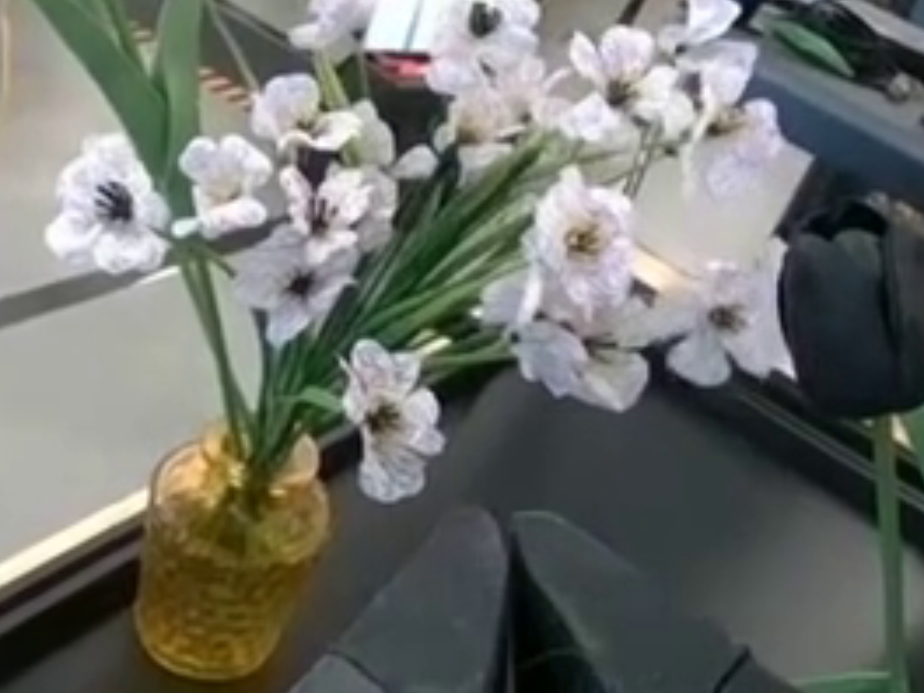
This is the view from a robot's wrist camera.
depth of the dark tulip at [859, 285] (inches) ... 9
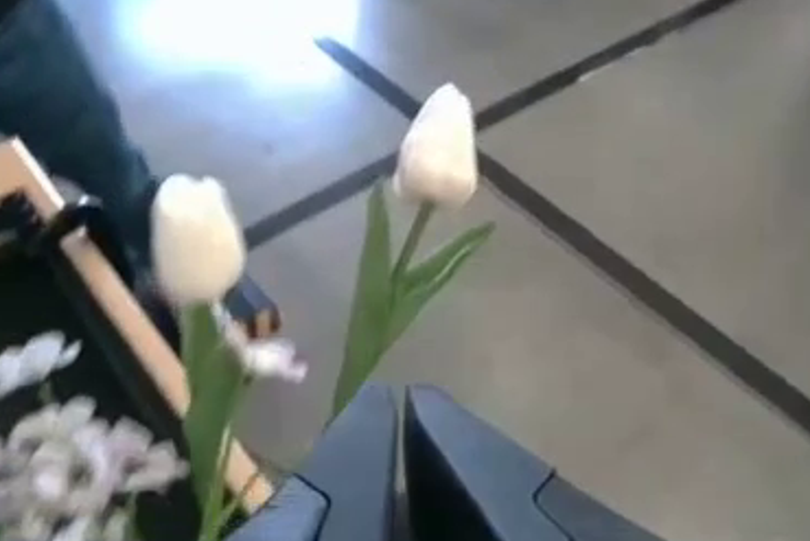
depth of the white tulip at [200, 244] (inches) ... 10
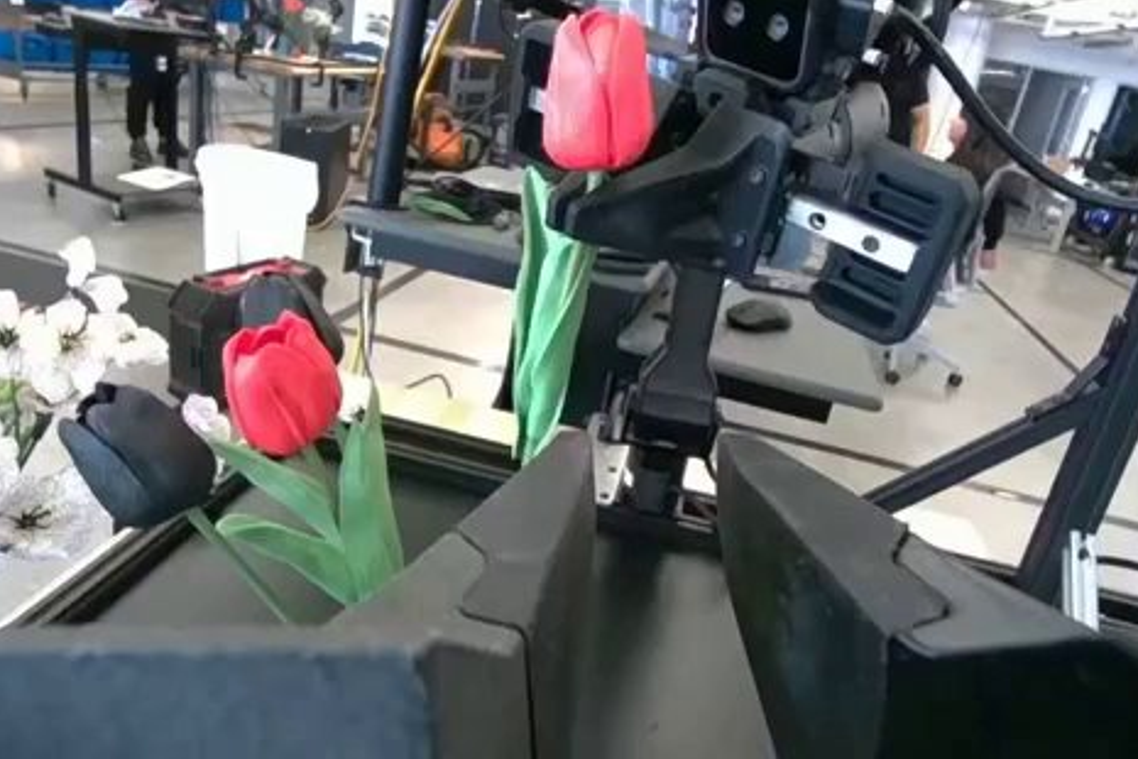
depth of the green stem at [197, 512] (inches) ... 10
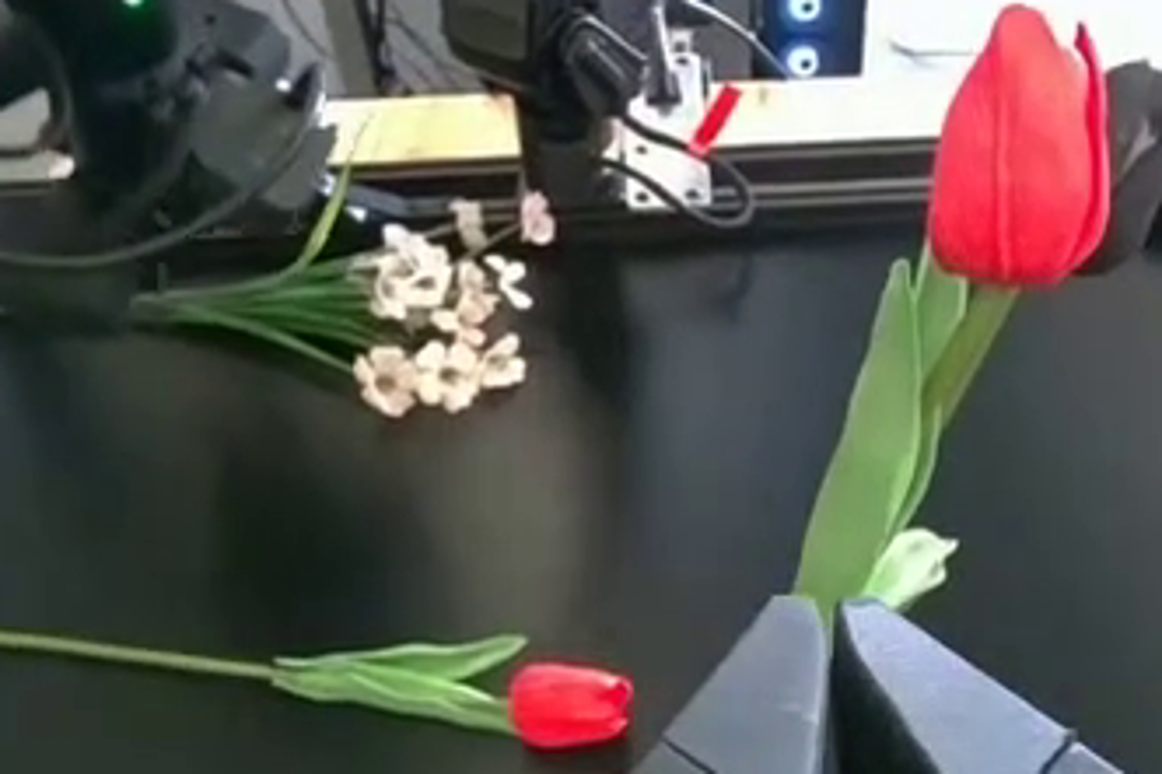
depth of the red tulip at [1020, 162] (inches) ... 7
